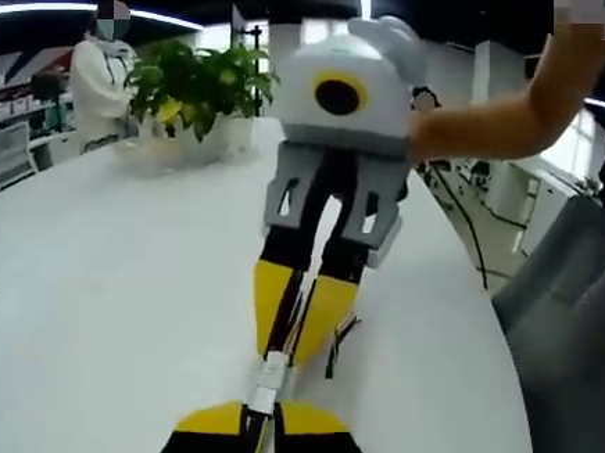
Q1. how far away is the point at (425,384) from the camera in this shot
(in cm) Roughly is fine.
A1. The point at (425,384) sits about 19 cm away.

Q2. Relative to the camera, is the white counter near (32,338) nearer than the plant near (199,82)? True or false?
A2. true

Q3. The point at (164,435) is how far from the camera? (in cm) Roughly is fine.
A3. It's 13 cm away.

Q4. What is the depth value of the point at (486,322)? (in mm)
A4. About 262 mm.

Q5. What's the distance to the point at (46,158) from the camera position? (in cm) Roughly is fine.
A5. The depth is 213 cm.

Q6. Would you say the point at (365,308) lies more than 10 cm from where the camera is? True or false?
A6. true

